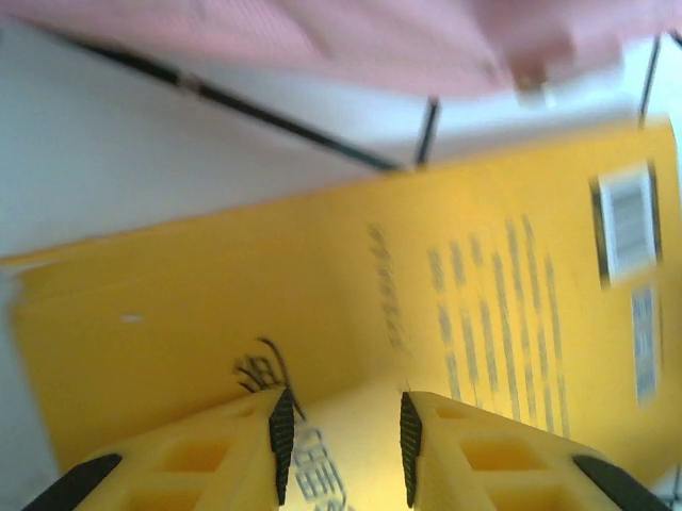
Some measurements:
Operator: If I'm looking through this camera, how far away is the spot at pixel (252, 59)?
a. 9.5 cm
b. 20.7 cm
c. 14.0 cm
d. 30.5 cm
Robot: a. 9.5 cm
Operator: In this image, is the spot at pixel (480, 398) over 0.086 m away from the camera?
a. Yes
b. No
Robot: a. Yes
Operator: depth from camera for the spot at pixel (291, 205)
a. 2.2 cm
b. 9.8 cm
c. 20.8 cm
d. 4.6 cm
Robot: b. 9.8 cm
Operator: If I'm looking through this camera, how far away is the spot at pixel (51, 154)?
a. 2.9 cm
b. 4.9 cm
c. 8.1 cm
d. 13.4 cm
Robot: c. 8.1 cm
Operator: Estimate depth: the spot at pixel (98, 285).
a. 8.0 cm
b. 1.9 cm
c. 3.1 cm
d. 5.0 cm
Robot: a. 8.0 cm
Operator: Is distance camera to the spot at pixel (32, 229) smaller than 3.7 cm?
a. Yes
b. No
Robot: b. No
